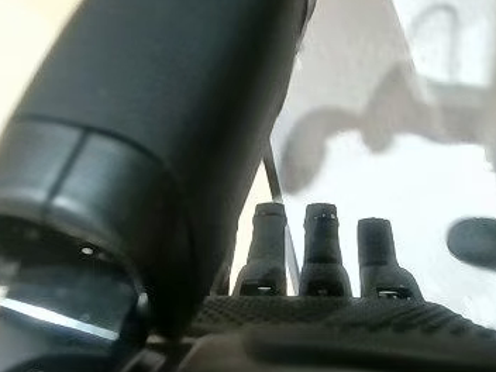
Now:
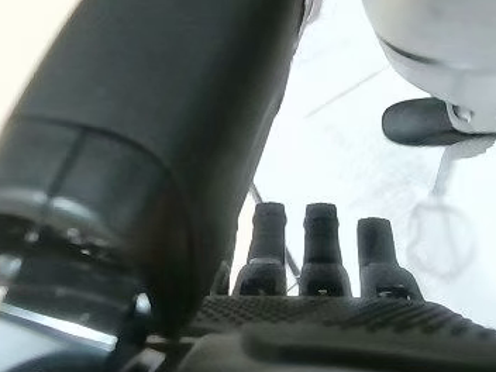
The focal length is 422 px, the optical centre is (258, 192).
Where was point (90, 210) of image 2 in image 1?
on the gripper
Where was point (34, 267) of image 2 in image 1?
on the gripper
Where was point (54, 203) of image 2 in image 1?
on the gripper
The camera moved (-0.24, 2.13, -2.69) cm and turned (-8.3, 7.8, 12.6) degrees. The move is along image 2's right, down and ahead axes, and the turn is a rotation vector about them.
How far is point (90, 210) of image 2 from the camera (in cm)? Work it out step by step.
In image 1: it moves with the camera, so can't triangulate
Depth ≈ 4.7 cm
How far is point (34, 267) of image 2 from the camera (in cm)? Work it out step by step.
In image 1: it moves with the camera, so can't triangulate
Depth ≈ 5.7 cm
